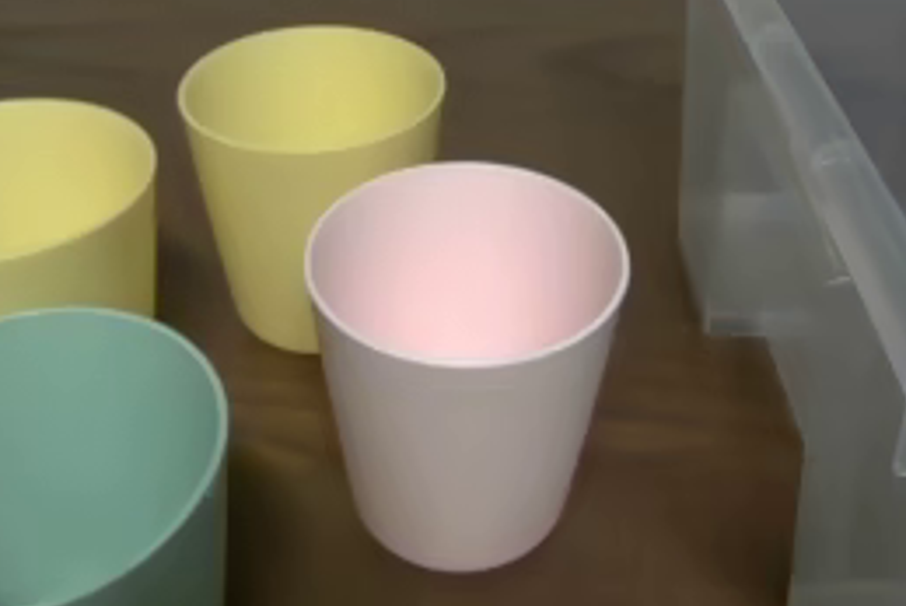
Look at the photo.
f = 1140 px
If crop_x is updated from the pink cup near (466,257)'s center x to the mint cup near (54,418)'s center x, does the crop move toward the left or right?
left
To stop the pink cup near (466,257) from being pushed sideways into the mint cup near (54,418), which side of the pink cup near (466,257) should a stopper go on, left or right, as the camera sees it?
left
